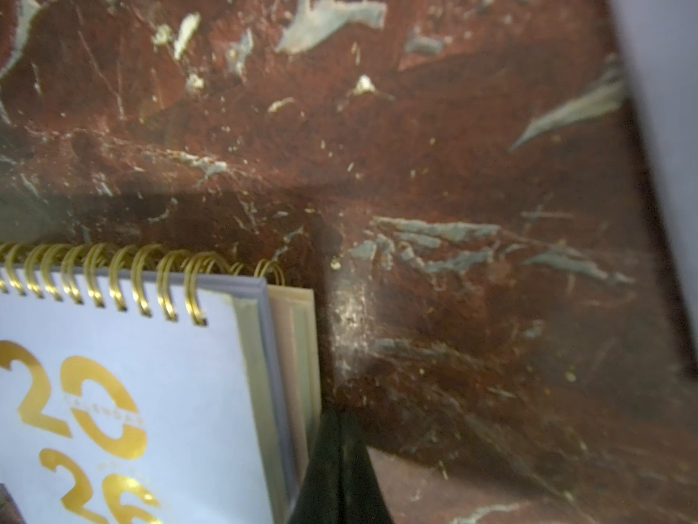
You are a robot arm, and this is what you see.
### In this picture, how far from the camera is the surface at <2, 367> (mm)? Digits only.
101

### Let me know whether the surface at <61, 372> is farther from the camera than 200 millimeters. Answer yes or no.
No.

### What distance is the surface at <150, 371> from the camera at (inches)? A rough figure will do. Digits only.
3

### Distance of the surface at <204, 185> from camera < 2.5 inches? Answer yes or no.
No.

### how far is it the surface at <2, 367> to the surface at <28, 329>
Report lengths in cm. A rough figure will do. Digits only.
3

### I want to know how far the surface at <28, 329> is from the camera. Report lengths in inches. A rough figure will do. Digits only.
4

